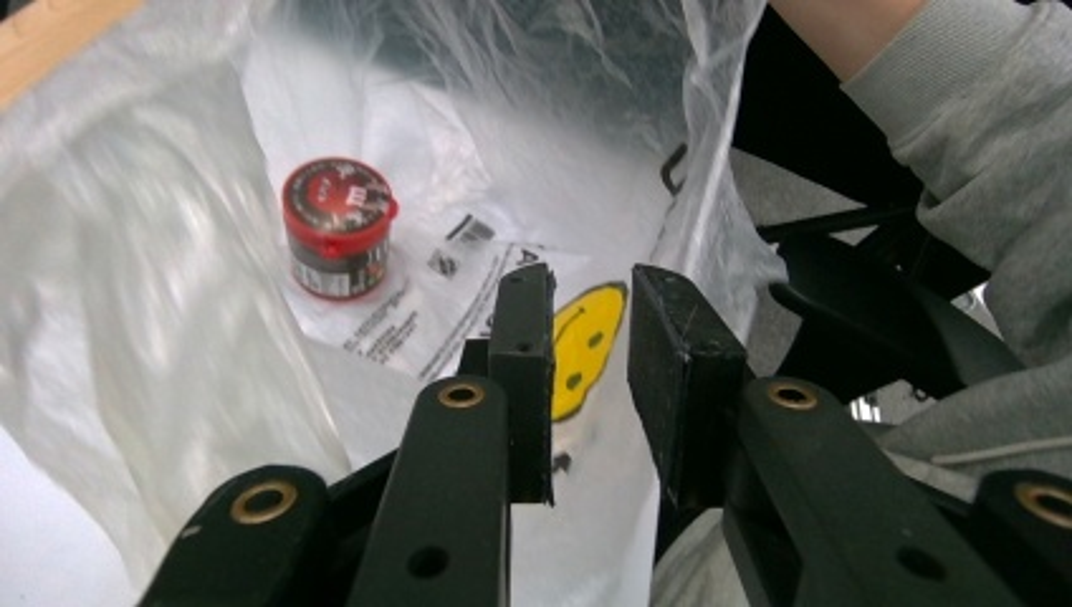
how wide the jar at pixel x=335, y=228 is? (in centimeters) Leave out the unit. 5.9
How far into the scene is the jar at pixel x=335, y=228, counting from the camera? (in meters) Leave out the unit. 0.319
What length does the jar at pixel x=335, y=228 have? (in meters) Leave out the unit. 0.092
